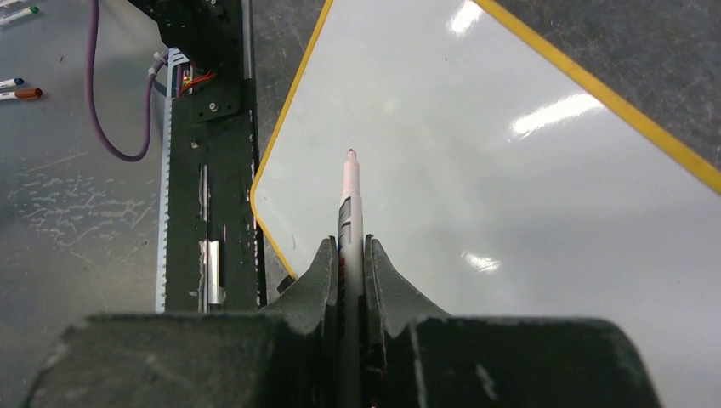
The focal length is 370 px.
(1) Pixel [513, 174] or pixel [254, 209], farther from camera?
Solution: Pixel [254, 209] is further.
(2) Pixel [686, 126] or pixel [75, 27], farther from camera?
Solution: Pixel [75, 27] is further.
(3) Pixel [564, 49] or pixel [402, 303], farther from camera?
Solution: Pixel [564, 49] is further.
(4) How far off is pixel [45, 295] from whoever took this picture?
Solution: Roughly 44.9 cm.
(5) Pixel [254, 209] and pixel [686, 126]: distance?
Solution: Straight line: 42.1 cm.
